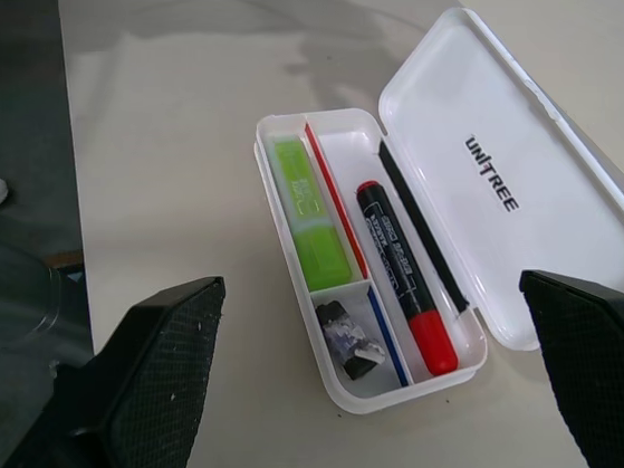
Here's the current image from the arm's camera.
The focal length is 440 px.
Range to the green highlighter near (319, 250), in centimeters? 24.7 centimeters
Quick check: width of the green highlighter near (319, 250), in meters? 0.023 meters
